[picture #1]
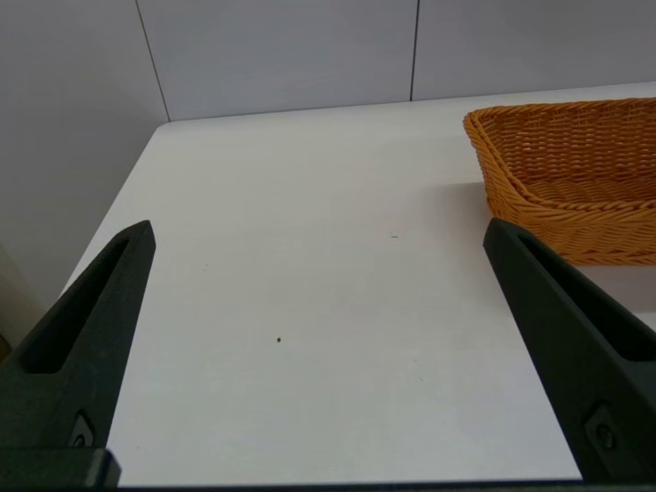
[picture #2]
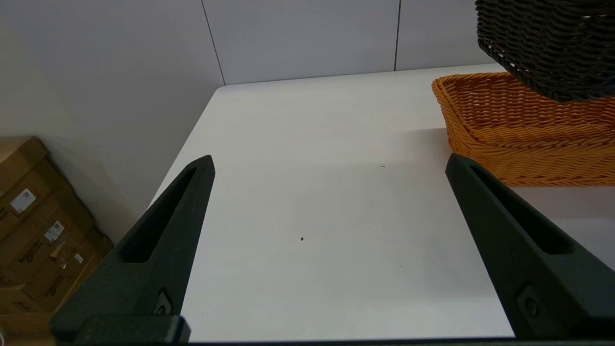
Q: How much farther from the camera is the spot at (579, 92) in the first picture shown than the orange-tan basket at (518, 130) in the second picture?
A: 24.6 centimeters
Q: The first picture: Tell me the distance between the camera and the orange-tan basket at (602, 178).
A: 50.8 centimeters
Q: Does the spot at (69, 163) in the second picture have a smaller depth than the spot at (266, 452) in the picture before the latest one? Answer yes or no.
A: no
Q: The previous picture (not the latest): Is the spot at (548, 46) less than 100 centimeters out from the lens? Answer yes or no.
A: yes
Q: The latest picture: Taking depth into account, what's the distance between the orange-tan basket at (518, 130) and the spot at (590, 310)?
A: 50.5 centimeters
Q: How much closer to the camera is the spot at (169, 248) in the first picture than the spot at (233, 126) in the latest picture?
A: 11.9 centimeters
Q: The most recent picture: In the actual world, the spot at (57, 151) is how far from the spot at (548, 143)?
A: 117.5 centimeters
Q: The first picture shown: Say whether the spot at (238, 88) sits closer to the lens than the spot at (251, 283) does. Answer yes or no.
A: no
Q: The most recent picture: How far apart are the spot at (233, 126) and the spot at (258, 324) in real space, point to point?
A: 38.3 centimeters
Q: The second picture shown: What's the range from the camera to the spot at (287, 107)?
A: 62.0 centimeters
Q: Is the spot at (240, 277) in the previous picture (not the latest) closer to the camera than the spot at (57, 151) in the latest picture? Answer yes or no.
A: yes
